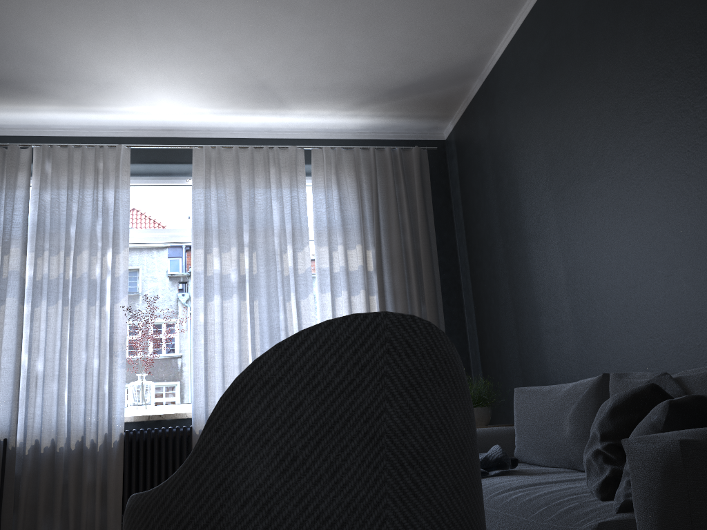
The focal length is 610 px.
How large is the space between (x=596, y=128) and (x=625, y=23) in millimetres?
477

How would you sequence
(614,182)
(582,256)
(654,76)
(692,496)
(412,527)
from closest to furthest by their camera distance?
(412,527), (692,496), (654,76), (614,182), (582,256)

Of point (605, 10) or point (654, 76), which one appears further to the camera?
point (605, 10)

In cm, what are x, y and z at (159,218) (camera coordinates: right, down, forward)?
(-152, -44, 482)

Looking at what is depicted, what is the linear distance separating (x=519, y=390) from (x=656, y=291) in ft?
2.95

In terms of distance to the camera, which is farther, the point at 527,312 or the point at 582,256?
the point at 527,312

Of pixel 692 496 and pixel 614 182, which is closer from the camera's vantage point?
pixel 692 496

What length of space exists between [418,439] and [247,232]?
3.74m

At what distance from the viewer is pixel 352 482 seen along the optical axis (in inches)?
33.3

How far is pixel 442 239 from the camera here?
4920 mm

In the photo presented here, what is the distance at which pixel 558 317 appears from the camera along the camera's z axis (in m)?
3.36

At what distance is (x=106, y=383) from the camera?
409cm

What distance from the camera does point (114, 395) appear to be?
4032 millimetres

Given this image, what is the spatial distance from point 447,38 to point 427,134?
4.20ft

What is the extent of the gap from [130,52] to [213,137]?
43.6 inches

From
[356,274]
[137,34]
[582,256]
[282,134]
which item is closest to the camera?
[582,256]

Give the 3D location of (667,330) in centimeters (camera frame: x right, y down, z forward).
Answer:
(128, 23, 249)

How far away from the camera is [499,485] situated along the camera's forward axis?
2234 millimetres

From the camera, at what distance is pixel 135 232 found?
4730mm

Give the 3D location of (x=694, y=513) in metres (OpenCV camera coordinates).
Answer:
(0.64, 0.45, 1.14)

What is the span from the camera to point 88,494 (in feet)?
12.7

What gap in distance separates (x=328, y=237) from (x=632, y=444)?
11.2ft

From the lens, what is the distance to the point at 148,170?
4.80 meters
